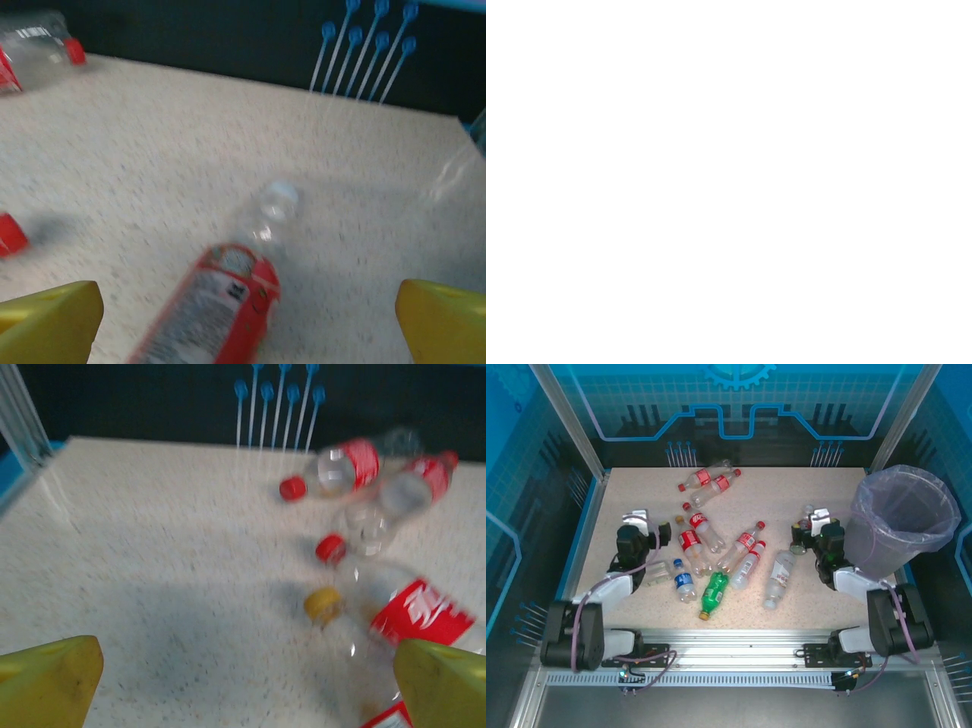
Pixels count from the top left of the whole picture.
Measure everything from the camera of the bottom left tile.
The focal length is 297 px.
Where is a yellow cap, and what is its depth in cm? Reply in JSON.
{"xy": [322, 603], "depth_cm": 22.7}
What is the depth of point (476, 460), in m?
0.48
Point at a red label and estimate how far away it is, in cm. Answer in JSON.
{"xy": [423, 619], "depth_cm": 20.8}
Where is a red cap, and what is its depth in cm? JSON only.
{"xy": [330, 548], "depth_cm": 27.5}
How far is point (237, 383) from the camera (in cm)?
40.4
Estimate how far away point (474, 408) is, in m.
0.42
